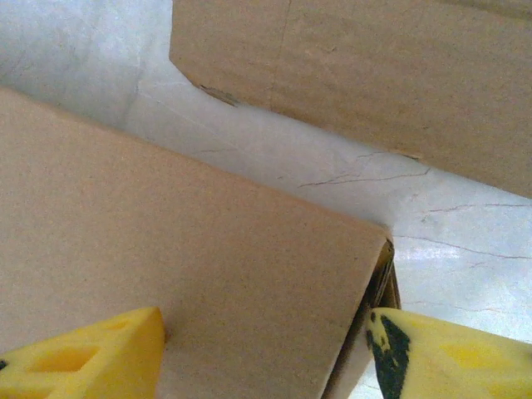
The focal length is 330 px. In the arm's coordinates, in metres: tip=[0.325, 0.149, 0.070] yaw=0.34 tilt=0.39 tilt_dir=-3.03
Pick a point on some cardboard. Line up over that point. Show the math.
Cardboard: at (424, 81)
Spot straight below the gripper: (267, 323)
Gap right in the picture ≈ 0.034 m
Gap up in the picture ≈ 0.063 m
Picture right, in the arm's axes = (cos(yaw), sin(yaw)) = (cos(0.34), sin(0.34)) = (0.943, 0.333)
Picture up, in the arm's axes = (-sin(yaw), cos(yaw)) = (-0.333, 0.943)
Move = gap right × picture right + gap up × picture up = 0.034 × (0.943, 0.333) + 0.063 × (-0.333, 0.943) = (0.011, 0.071) m
New position = tip + move = (0.325, 0.149) + (0.011, 0.071) = (0.336, 0.220) m
Distance to move = √(0.011² + 0.071²) = 0.072 m
Lined up to begin with (within 0.02 m)? 0.072 ≥ 0.02, so no
